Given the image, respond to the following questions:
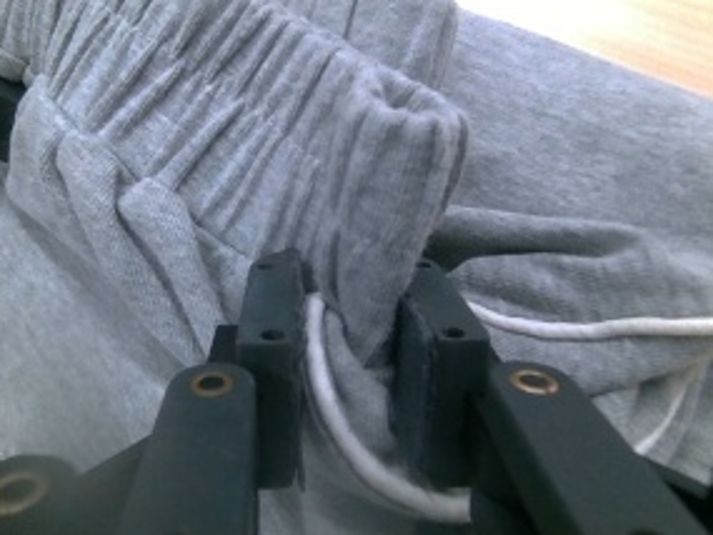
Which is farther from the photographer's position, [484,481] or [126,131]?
[126,131]

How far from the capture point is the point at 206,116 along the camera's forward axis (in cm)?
11.7

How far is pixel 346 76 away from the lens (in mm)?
106

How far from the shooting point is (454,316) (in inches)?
3.19

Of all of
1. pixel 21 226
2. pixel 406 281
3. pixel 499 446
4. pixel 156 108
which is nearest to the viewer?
pixel 499 446

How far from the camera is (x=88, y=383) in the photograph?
10.9cm

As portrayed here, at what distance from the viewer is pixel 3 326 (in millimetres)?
121

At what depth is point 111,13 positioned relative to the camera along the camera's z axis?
0.125 meters

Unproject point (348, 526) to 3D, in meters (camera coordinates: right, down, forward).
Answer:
(-0.001, 0.042, 0.089)

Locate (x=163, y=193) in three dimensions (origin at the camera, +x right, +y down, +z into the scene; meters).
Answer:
(-0.041, -0.016, 0.110)

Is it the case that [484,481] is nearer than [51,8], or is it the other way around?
[484,481]

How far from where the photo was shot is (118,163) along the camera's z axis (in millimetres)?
116

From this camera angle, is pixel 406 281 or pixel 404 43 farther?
pixel 404 43

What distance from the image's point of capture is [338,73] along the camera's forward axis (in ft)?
0.344

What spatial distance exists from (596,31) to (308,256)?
150 millimetres

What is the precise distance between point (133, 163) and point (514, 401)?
0.093m

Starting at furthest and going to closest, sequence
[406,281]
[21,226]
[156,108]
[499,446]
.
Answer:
[21,226]
[156,108]
[406,281]
[499,446]

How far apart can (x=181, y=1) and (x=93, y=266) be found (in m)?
0.066

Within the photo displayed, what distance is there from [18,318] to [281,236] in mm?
72

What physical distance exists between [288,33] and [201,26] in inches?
0.86

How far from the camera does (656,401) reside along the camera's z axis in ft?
0.330

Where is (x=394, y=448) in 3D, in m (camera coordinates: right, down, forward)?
(0.006, 0.029, 0.087)

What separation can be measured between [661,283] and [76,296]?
125mm
